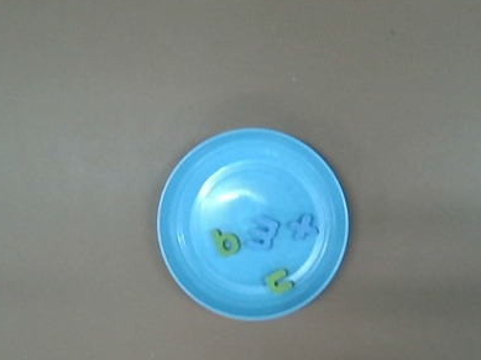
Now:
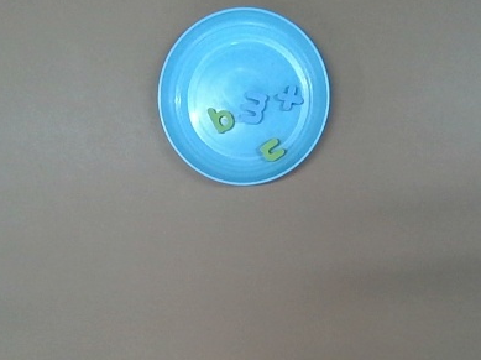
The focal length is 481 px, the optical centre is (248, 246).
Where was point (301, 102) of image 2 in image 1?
[315, 232]
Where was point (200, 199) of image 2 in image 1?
[195, 324]
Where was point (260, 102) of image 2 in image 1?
[270, 228]
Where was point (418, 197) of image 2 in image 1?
[438, 347]
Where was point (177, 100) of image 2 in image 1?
[179, 218]
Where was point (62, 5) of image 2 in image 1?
[65, 103]
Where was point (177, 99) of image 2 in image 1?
[179, 217]
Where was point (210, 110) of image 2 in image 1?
[214, 231]
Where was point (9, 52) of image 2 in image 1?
[3, 147]
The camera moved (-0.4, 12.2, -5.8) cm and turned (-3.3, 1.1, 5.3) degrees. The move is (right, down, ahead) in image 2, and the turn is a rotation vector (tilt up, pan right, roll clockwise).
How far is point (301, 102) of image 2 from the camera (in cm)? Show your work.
Match in image 1: (315, 232)
Lens distortion: small
Without the rotation = (315, 232) rotated by (3.3, -1.1, -5.3) degrees = (303, 199)
Parallax in y = 199 − 102 = 97 px
Pixels from centre = 199 − 246 = -47 px
Depth = (focal length × move down − pixels from centre × move ahead) / parallax = (481 × 12.2 − (-47) × (-5.8)) / 97 = (5868.2 − 272.6) / 97 = 5595.6 / 97 = 57.7 cm
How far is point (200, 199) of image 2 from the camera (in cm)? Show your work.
Match in image 1: (195, 324)
Lens distortion: small
Without the rotation = (195, 324) rotated by (3.3, -1.1, -5.3) degrees = (192, 301)
Parallax in y = 301 − 199 = 102 px
Pixels from centre = 301 − 246 = 55 px
Depth = (focal length × move down − pixels from centre × move ahead) / parallax = (481 × 12.2 − 55 × (-5.8)) / 102 = (5868.2 − (-319)) / 102 = 6187.2 / 102 = 60.7 cm
